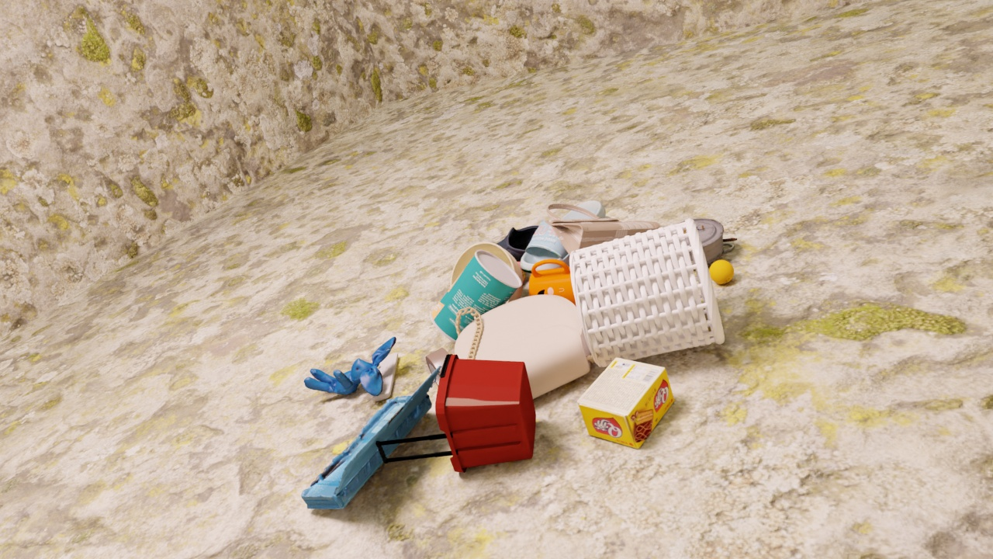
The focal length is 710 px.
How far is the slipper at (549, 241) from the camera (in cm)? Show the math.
Edges: (591, 200), (524, 271)
Real size across the view ≈ 19.2 cm
Apparent size = sqrt((591 - 524)^2 + (271 - 200)^2) = 98 px
Distance from the camera = focal length * real size / apparent size = 710 * 19.2 / 98 = 139.1 cm
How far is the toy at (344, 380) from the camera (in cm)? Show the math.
Edges: (303, 381), (392, 346)
Real size across the view ≈ 16.9 cm
Apparent size = sqrt((392 - 303)^2 + (381 - 346)^2) = 96 px
Distance from the camera = focal length * real size / apparent size = 710 * 16.9 / 96 = 125.0 cm
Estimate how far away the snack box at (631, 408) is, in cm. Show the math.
Edges: (652, 365), (598, 438)
Real size across the view ≈ 12.3 cm
Apparent size = sqrt((652 - 598)^2 + (438 - 365)^2) = 91 px
Distance from the camera = focal length * real size / apparent size = 710 * 12.3 / 91 = 96.0 cm
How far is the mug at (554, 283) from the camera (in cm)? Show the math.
Edges: (528, 281), (571, 281)
Real size across the view ≈ 7.6 cm
Apparent size = 571 - 528 = 43 px
Distance from the camera = focal length * real size / apparent size = 710 * 7.6 / 43 = 125.5 cm
